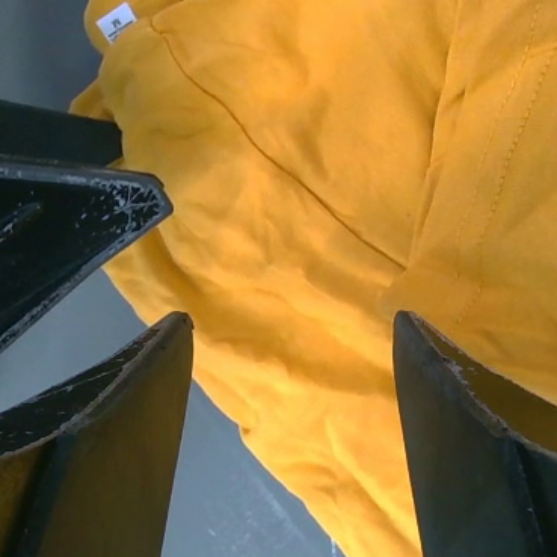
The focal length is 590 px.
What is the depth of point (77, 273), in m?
0.164
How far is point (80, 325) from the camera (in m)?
0.284
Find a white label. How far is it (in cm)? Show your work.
Pixel: (120, 18)
Edges: (102, 33), (132, 12)
Size in the image = √((132 − 102)² + (33 − 12)²) = 37 px
Actual size ≈ 1.4 cm
Depth = focal length × actual size ÷ size in the image = 590 × 1.4 ÷ 37 = 22.3 cm
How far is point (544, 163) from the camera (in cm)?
14.4
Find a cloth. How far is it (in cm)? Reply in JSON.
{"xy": [479, 103], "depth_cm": 15.6}
